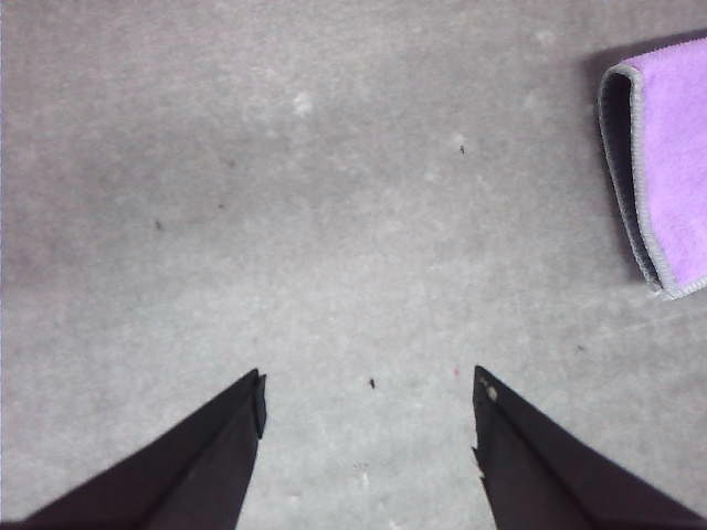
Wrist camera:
Depth reading at the spot at 318,40? Use centimeters.
23.7 centimetres
Compare the depth of the spot at 378,489 and the spot at 13,193. Which is farther?
The spot at 378,489
Find the depth of the spot at 118,428. Use centimeters.
23.2 centimetres
distance camera the spot at 502,40
Use centimeters.
25.2 centimetres
